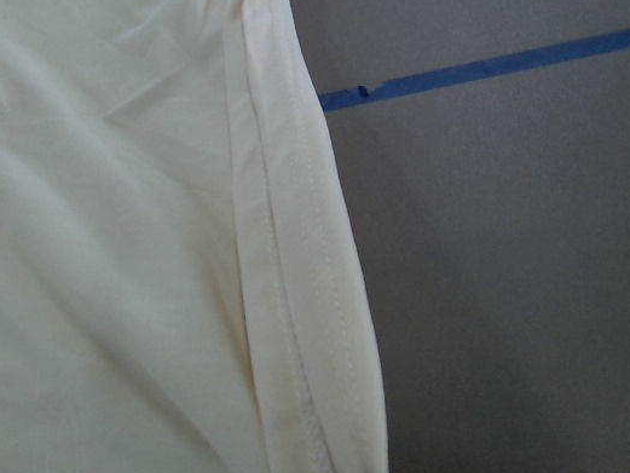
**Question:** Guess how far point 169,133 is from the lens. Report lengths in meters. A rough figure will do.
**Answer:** 0.26 m

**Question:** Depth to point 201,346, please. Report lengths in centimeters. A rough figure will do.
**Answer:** 21 cm

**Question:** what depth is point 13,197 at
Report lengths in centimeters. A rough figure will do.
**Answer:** 25 cm

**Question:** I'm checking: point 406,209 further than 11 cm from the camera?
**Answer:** Yep

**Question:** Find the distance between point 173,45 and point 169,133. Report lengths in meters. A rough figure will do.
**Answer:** 0.05 m

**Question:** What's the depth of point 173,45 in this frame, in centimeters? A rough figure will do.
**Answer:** 28 cm

